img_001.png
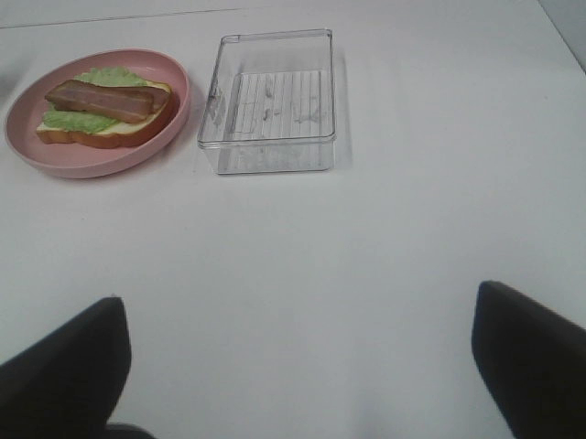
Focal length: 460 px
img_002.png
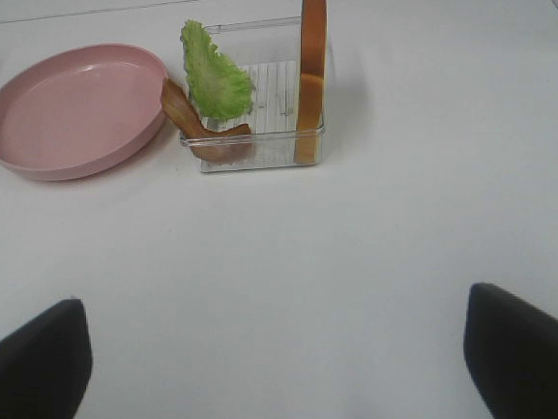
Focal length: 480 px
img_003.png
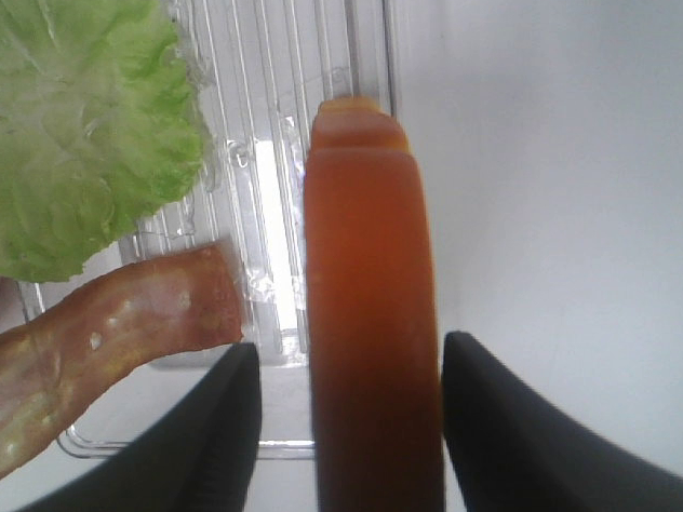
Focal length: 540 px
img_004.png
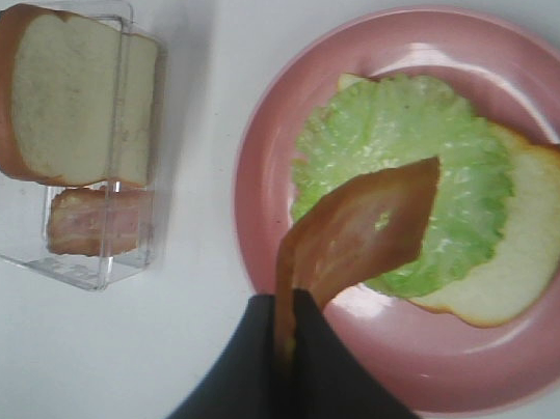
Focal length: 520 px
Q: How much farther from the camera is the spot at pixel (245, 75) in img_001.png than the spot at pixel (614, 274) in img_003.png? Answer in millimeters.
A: 369 millimetres.
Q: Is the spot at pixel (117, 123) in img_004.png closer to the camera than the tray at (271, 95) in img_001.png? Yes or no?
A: Yes.
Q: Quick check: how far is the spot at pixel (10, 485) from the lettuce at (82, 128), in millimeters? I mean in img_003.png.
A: ~195 millimetres.
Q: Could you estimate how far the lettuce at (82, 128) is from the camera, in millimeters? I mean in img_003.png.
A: ~200 millimetres.
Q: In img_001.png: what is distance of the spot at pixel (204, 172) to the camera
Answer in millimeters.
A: ~473 millimetres.
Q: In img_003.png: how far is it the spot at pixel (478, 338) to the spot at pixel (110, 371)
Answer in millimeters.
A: ~148 millimetres.
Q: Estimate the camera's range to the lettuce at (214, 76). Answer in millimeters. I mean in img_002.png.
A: ~530 millimetres.
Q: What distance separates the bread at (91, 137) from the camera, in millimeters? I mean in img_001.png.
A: ~493 millimetres.
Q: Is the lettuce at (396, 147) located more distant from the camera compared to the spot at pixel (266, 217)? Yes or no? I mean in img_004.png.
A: No.
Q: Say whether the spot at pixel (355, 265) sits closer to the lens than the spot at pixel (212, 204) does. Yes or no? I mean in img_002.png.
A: Yes.
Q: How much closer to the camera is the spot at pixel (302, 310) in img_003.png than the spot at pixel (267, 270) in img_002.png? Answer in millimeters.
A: 162 millimetres.
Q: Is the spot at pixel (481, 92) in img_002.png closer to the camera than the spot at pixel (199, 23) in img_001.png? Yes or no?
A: Yes.
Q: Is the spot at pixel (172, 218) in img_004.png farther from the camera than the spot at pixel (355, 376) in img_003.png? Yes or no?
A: Yes.
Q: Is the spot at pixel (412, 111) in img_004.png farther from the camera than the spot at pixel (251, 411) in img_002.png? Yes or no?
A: No.
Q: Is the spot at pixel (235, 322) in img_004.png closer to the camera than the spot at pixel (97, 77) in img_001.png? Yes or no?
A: Yes.
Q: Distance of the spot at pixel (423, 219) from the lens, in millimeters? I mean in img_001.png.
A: ~407 millimetres.
